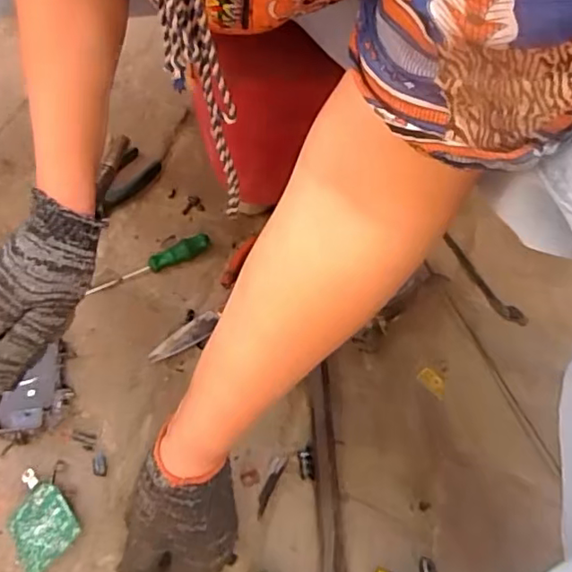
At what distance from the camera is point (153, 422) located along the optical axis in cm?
53.5

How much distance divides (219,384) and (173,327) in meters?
0.228

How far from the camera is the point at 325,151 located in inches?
11.20

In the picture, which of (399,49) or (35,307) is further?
(35,307)

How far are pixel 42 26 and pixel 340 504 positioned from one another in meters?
0.423

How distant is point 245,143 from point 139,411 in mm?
270

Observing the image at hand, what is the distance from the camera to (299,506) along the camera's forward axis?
51.0 cm

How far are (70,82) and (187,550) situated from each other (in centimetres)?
32.1

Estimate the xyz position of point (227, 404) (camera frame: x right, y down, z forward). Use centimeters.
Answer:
(-3.9, 6.5, 36.0)

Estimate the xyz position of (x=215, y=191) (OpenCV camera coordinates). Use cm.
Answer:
(-8.8, -11.7, 66.7)

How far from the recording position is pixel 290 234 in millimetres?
314

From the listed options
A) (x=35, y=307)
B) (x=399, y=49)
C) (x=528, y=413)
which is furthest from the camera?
(x=528, y=413)

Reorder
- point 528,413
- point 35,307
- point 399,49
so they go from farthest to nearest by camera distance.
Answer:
point 528,413
point 35,307
point 399,49

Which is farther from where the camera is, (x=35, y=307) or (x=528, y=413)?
(x=528, y=413)

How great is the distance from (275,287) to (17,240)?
194 millimetres

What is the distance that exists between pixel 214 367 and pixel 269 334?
0.059m

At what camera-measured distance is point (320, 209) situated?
29.6 centimetres

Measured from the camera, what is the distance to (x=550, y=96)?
18.4 centimetres

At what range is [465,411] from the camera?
57.3 centimetres

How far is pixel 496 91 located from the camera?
191mm

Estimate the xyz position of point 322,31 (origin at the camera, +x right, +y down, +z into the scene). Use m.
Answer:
(0.030, -0.220, 0.465)

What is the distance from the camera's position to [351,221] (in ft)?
0.939
